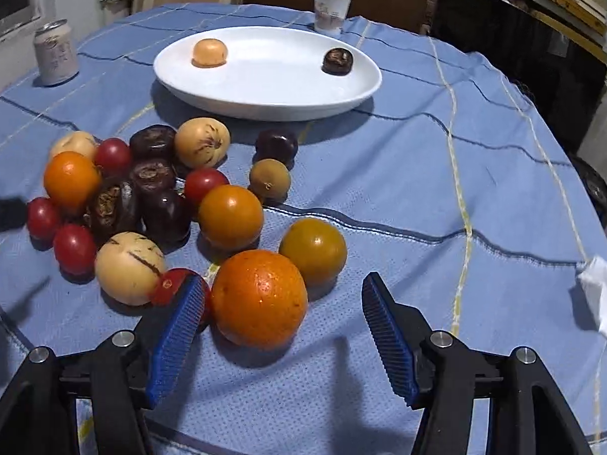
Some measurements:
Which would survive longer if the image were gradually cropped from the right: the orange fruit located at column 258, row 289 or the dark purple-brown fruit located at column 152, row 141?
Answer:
the dark purple-brown fruit
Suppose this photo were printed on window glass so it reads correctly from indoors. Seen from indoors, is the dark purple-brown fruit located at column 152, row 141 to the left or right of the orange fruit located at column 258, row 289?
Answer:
left
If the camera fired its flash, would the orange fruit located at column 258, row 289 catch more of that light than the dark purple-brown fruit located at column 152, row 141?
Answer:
yes
